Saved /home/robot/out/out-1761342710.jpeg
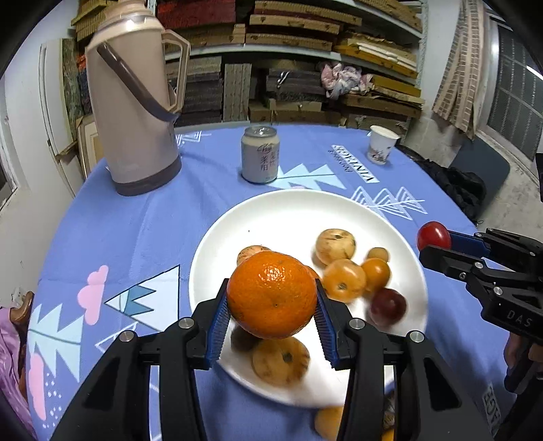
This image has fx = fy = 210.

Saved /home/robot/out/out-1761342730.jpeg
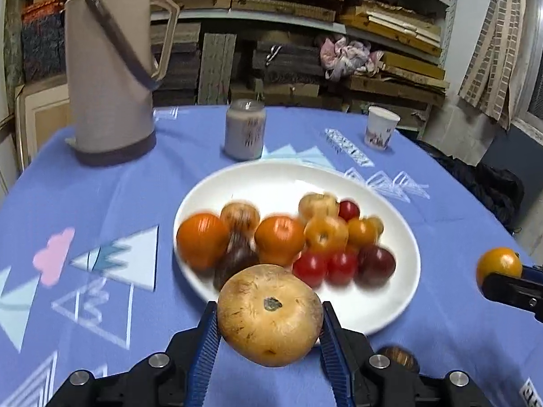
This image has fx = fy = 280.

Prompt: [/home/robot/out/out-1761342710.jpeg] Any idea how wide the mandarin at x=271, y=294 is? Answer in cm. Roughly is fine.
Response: 4

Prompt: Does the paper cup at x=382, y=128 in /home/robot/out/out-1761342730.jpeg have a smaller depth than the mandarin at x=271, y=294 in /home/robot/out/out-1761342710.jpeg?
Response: no

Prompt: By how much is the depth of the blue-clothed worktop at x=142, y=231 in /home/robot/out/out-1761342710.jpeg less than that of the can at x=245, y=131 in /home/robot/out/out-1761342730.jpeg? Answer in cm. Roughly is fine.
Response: 13

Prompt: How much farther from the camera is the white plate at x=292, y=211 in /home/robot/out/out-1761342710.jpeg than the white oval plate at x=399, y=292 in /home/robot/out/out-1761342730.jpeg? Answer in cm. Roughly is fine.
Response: 4

